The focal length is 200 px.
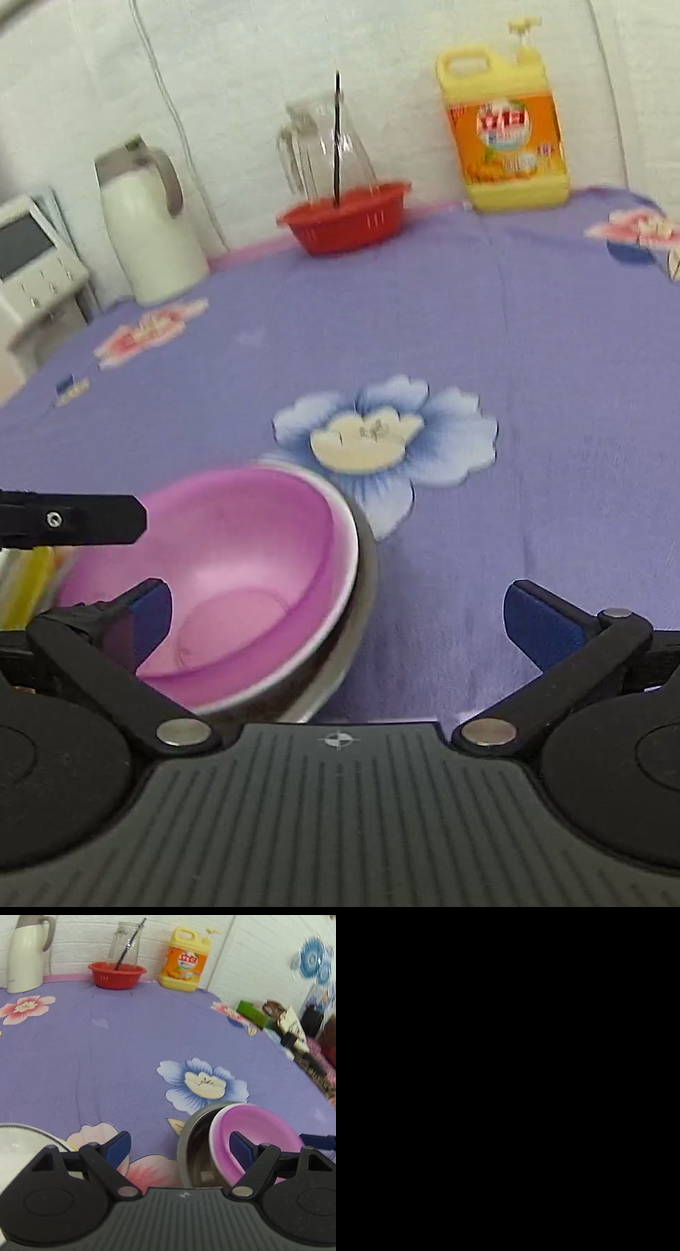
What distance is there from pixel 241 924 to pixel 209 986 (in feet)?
1.101

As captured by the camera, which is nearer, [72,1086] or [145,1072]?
[72,1086]

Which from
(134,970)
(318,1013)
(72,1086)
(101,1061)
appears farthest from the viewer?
(318,1013)

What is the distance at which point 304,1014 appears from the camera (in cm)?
111.3

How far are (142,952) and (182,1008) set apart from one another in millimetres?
320

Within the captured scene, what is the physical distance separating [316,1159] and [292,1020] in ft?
3.273

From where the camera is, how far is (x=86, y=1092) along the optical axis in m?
0.218

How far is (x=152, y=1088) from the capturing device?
0.250 meters

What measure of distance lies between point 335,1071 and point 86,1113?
1160 mm

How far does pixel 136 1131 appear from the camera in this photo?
7.79 inches

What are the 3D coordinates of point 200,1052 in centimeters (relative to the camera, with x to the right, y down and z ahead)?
(5.8, -5.5, 34.5)

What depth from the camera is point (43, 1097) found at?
195mm

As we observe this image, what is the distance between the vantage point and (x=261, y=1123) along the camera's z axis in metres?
0.167

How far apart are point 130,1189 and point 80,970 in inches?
28.33

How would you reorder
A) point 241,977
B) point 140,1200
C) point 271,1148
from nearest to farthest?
point 140,1200 < point 271,1148 < point 241,977

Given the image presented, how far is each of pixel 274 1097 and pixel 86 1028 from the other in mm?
354

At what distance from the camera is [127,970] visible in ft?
1.673

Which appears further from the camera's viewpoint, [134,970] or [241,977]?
[241,977]

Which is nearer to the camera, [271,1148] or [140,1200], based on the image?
[140,1200]

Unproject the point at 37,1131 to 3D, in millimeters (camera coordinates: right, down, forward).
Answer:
(-105, 37, 126)

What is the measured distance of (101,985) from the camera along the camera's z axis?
49.4 cm

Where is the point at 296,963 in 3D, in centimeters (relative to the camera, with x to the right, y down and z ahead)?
(72.2, -70.7, 78.9)

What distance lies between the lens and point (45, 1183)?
56 mm
